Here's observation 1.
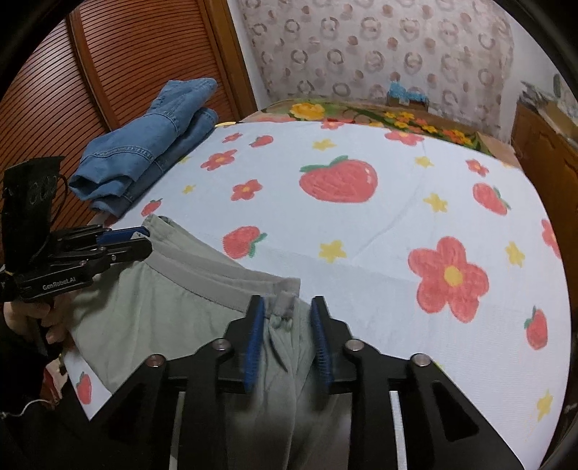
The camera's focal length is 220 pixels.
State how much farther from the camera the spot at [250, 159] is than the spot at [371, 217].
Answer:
The range offset of the spot at [250, 159] beyond the spot at [371, 217] is 101 millimetres.
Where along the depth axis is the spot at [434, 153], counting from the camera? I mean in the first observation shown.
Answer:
The distance from the camera to the spot at [434, 153] comes out to 232 millimetres.
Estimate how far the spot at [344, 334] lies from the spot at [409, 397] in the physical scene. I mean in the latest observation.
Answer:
The real-world distance between the spot at [409, 397] and the spot at [344, 334] is approximately 39 millimetres.
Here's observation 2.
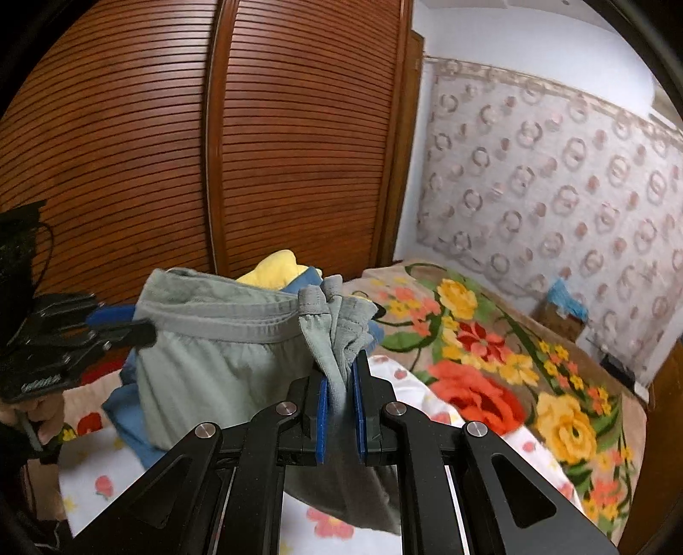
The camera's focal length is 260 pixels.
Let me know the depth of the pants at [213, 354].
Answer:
The pants at [213, 354] appear at a camera distance of 161 millimetres.
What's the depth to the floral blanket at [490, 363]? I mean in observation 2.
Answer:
The floral blanket at [490, 363] is at a depth of 687 millimetres.
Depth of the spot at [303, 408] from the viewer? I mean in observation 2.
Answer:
In camera coordinates, the spot at [303, 408] has a depth of 81 millimetres.
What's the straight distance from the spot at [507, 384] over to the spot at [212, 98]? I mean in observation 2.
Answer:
Measured in 3D, the distance from the spot at [507, 384] to the spot at [212, 98] is 1056 millimetres.
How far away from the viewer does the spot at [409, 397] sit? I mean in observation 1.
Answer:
The z-distance from the camera to the spot at [409, 397] is 58 millimetres.
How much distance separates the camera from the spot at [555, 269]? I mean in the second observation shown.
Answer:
From the lens, the spot at [555, 269] is about 1235 millimetres away.
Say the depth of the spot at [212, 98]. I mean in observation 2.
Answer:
The spot at [212, 98] lies at roughly 442 millimetres from the camera.
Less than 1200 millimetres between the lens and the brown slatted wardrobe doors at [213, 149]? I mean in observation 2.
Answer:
yes
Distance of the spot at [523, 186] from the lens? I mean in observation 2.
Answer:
The distance between the lens and the spot at [523, 186] is 1246 millimetres.
